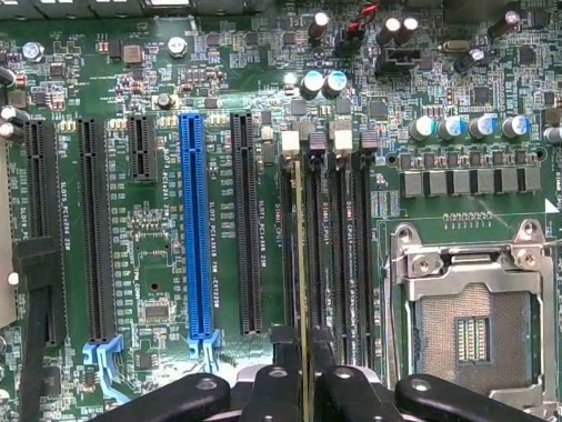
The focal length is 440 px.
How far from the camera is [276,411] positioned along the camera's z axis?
9.0 centimetres

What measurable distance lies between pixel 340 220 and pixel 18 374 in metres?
0.151

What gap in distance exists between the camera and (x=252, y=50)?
0.600 feet

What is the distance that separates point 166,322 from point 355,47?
0.139 m

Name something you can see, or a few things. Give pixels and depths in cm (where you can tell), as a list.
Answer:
- ram (302,269)
- empty processor socket (470,325): 19.1 cm

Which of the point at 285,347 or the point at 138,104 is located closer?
the point at 285,347

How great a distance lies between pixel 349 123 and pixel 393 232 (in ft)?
0.165

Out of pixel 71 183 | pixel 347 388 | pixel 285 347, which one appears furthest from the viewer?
pixel 71 183

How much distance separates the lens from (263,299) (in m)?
0.186

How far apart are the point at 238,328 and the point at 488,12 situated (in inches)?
6.59

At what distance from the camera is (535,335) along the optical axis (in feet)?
0.634

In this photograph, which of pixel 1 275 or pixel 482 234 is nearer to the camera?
pixel 1 275

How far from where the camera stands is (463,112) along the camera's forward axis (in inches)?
7.48

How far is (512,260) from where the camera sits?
0.189 metres

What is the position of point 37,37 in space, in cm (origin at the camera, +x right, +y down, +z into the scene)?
(-10.1, -7.2, 17.7)

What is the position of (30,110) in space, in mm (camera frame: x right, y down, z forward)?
(-104, -42, 177)

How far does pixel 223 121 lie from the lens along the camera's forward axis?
18.2cm

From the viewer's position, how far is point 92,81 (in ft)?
0.586
